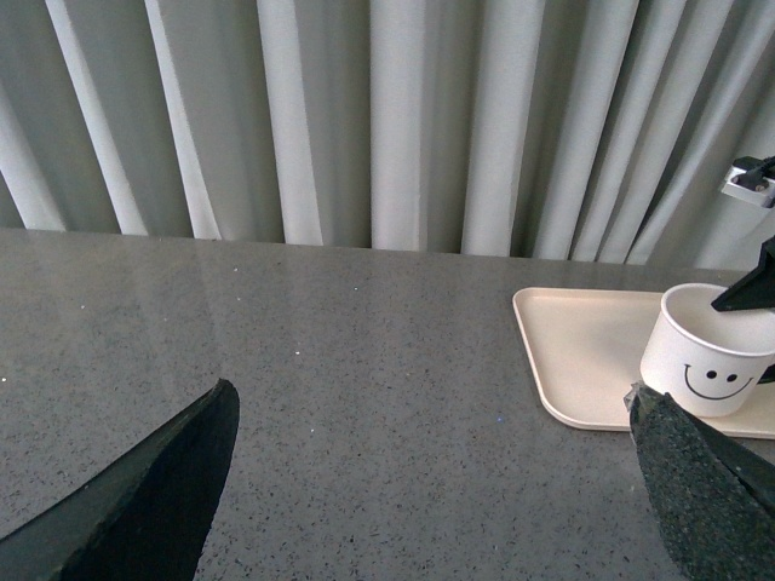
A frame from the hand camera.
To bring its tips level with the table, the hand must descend 24.0cm.
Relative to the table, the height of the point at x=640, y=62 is 26.1cm.
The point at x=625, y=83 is 23.7cm above the table.
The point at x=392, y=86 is 22.7cm above the table.
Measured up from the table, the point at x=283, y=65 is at 24.8cm.
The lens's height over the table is 31.1cm.
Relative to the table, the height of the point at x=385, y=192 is 8.8cm.
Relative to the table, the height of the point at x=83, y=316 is 0.0cm.
